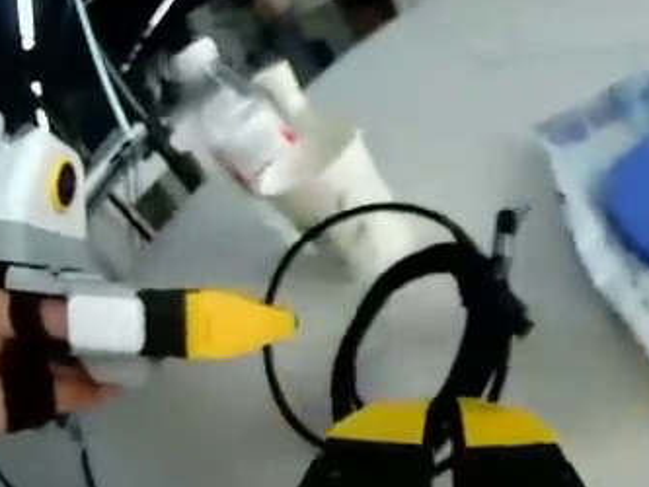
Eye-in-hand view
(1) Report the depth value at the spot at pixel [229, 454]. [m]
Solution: 0.227 m.
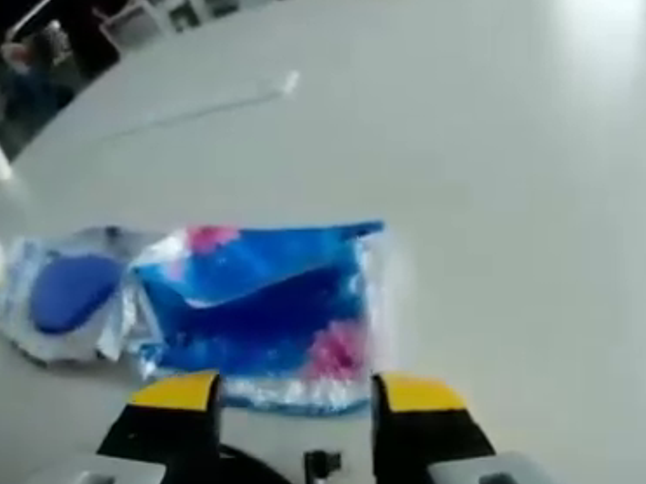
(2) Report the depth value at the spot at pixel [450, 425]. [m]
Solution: 0.076 m.
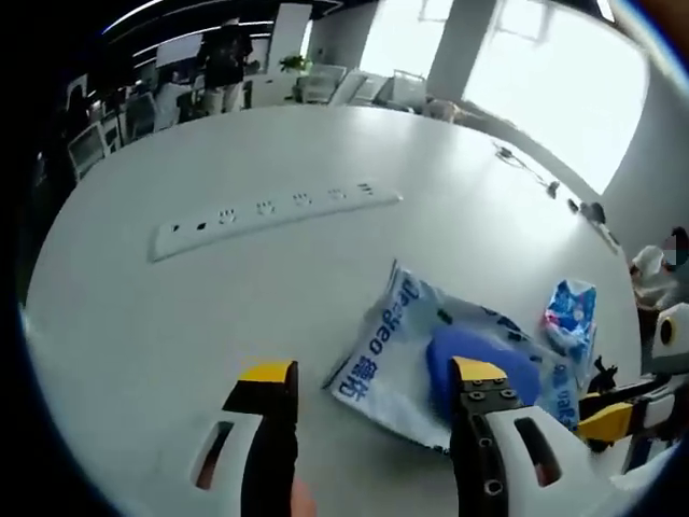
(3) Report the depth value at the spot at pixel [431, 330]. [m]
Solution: 0.155 m.
